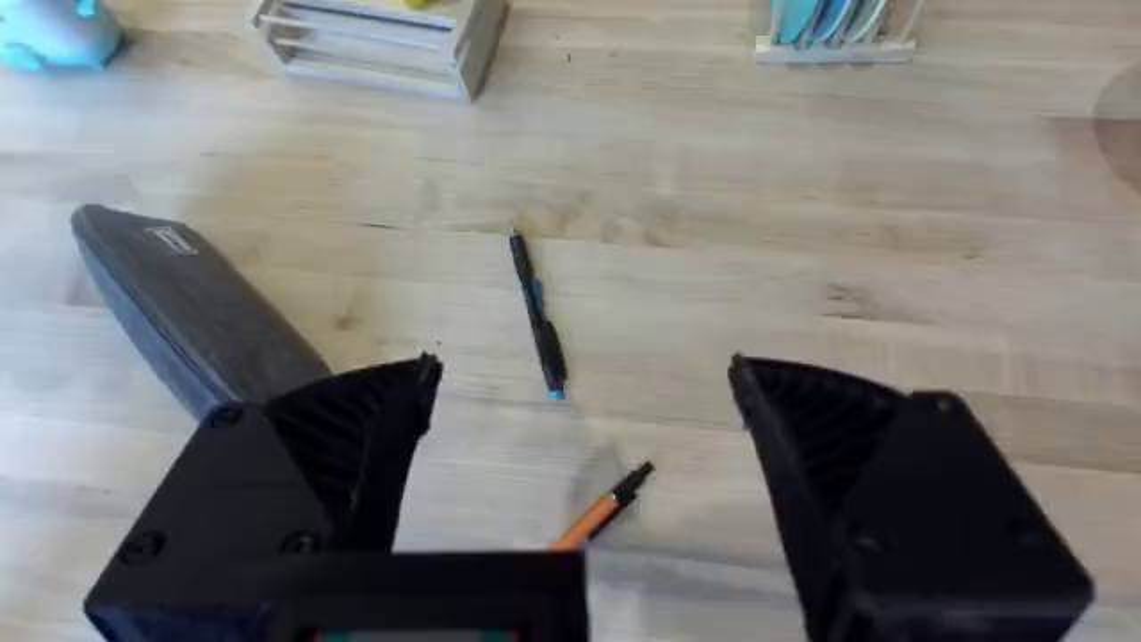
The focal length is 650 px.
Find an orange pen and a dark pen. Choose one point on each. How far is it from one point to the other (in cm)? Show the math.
Orange pen: at (619, 498), depth ≈ 45.2 cm
Dark pen: at (548, 346), depth ≈ 48.8 cm
Gap in the image plane ≈ 11.5 cm
Depth gap = 48.8 - 45.2 = 3.6 cm
Distance = √(gap in the image plane² + depth gap²) = √(11.5² + 3.6²) = 12.1 cm
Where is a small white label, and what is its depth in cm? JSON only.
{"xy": [164, 232], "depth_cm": 50.2}
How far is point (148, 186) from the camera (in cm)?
56.8
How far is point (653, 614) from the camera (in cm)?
43.6
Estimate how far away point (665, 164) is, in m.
0.537
